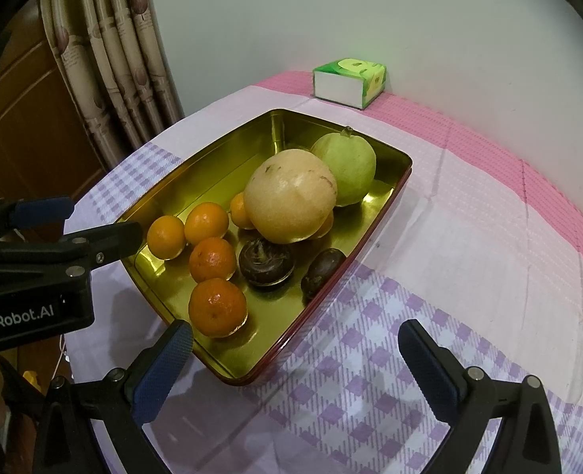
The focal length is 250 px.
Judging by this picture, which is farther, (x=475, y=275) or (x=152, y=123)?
(x=152, y=123)

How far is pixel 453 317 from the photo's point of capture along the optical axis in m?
0.160

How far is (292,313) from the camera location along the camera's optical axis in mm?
174

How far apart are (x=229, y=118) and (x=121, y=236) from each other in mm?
326

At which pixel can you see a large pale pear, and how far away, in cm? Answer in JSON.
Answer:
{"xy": [289, 195], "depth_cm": 14.5}

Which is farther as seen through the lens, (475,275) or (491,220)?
(491,220)

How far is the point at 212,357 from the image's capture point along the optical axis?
15.6 centimetres

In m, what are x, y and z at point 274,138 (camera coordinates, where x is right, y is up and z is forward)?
(-0.022, 0.125, 0.295)

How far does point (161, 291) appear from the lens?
7.41 inches

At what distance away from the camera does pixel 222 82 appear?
69.1 cm

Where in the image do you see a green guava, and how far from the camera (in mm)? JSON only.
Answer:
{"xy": [349, 164], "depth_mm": 189}

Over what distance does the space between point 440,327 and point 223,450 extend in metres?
0.185

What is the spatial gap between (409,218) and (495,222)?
0.403 ft

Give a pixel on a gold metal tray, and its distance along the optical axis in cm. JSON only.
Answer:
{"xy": [202, 168], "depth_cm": 23.2}

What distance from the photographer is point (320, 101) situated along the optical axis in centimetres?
38.3

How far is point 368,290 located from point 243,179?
17.3 cm

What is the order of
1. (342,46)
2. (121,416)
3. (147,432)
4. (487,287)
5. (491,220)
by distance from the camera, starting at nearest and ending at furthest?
(121,416) < (147,432) < (487,287) < (491,220) < (342,46)

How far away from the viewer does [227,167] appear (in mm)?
261

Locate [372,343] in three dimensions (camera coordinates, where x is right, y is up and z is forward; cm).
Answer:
(5.8, -7.6, 15.6)

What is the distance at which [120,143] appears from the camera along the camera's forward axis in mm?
826
